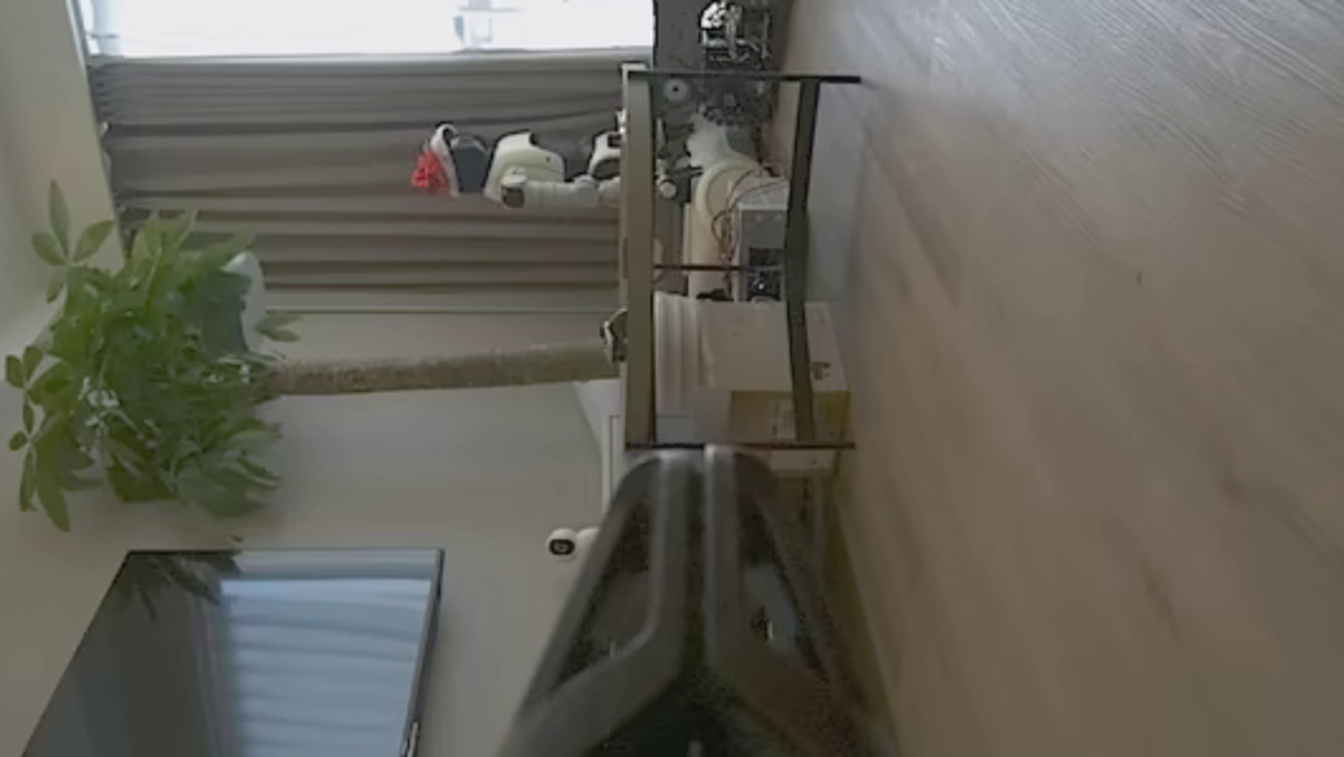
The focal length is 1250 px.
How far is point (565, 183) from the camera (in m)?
3.362
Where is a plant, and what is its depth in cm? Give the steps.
Location: (145, 381)
Edge pixels: (133, 499), (161, 222)
Apparent size = √((161 − 133)² + (499 − 222)²) = 278 px
True size ≈ 84.0 cm
Depth = focal length × true size ÷ apparent size = 1250 × 84.0 ÷ 278 = 377.7 cm
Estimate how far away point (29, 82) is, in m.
4.056
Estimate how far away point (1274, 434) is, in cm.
92.8
